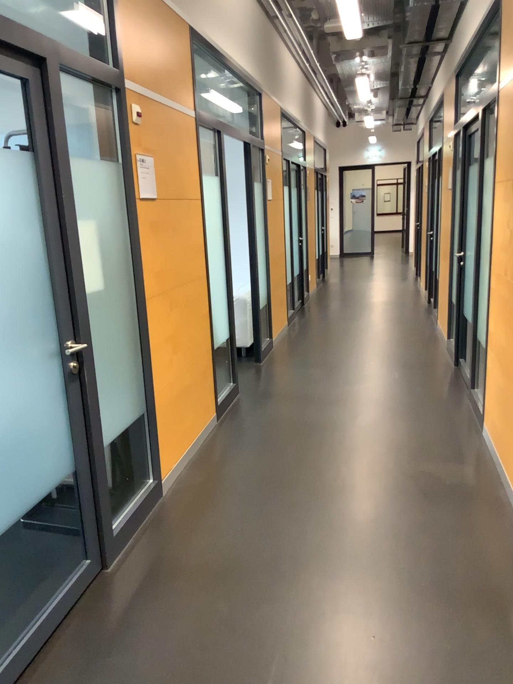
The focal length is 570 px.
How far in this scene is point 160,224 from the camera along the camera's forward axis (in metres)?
3.07

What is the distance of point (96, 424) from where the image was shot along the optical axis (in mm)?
2354

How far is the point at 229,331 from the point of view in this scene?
15.0ft

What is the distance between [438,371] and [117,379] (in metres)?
3.17

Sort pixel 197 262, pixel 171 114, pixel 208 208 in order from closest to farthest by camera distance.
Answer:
pixel 171 114 < pixel 197 262 < pixel 208 208

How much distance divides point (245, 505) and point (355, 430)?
1154 mm

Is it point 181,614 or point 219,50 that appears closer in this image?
point 181,614

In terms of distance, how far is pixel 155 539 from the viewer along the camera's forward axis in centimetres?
267

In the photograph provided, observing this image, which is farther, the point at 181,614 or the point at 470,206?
the point at 470,206

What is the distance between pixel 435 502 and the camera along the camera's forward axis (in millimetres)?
2854

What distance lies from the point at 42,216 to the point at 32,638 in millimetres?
1519

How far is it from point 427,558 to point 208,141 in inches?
118

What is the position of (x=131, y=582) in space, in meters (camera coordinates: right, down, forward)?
(-0.52, 1.03, 2.36)

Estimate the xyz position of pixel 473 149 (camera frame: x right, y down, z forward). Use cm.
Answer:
(150, -128, 391)

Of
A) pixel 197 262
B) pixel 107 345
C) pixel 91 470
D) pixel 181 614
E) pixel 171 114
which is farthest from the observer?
pixel 197 262

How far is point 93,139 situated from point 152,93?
1.65ft

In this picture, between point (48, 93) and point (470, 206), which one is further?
point (470, 206)

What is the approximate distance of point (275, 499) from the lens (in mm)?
2984

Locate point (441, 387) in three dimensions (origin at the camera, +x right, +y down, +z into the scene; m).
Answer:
(1.48, 0.42, 4.51)

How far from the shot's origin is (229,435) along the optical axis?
12.6 ft

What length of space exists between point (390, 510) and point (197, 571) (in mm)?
1007

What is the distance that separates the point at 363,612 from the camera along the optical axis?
2.13 m

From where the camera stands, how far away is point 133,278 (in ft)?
9.14
